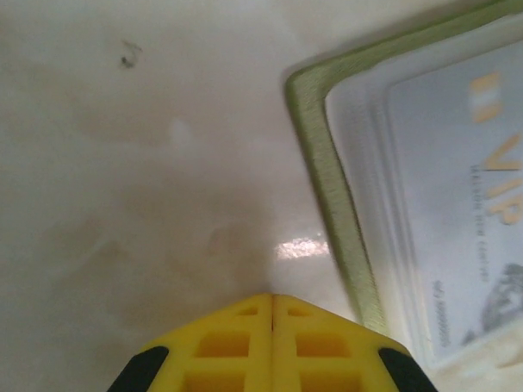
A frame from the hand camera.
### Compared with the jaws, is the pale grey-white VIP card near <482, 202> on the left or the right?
Right, as far as I can tell.

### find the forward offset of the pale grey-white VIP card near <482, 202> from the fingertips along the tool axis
That'd be 29 mm.

